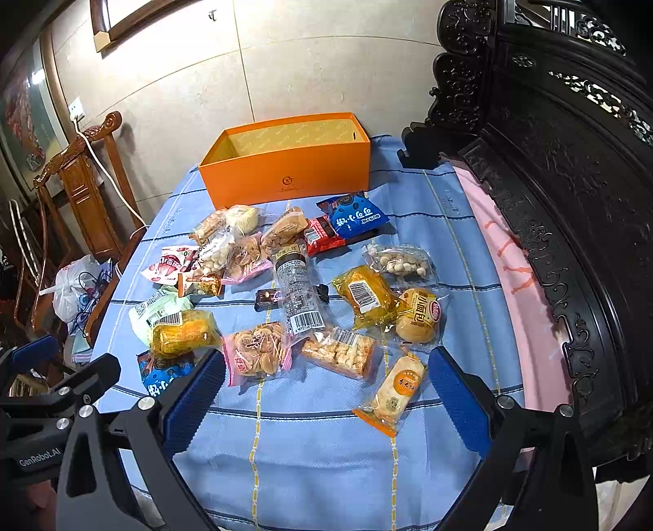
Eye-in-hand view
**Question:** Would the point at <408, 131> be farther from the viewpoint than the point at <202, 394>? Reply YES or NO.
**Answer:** YES

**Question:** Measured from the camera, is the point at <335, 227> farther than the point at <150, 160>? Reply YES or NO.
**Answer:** NO

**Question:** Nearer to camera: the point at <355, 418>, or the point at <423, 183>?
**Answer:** The point at <355, 418>

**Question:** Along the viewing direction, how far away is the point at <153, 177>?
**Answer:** 66.2 centimeters

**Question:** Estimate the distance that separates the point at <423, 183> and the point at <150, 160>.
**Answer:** 82.3 centimeters

